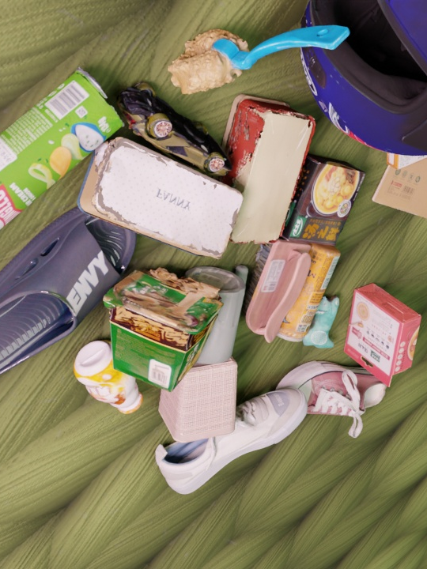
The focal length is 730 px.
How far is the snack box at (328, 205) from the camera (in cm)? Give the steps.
Edges: (337, 160), (310, 242)
True size across the view ≈ 11.7 cm
Size in the image = √((337 - 310)² + (242 - 160)²) = 86 px
Distance from the camera = focal length × true size / size in the image = 730 × 11.7 / 86 = 99.3 cm
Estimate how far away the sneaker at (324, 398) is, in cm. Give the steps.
Edges: (280, 380), (362, 430)
True size across the view ≈ 15.9 cm
Size in the image = √((362 - 280)² + (430 - 380)²) = 96 px
Distance from the camera = focal length × true size / size in the image = 730 × 15.9 / 96 = 120.9 cm
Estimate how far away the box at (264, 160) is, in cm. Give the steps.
Edges: (279, 101), (234, 242)
True size across the view ≈ 17.9 cm
Size in the image = √((279 - 234)² + (242 - 101)²) = 148 px
Distance from the camera = focal length × true size / size in the image = 730 × 17.9 / 148 = 88.3 cm
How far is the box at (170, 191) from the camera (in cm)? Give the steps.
Edges: (86, 171), (233, 226)
True size across the view ≈ 17.2 cm
Size in the image = √((233 - 86)² + (226 - 171)²) = 157 px
Distance from the camera = focal length × true size / size in the image = 730 × 17.2 / 157 = 80.0 cm
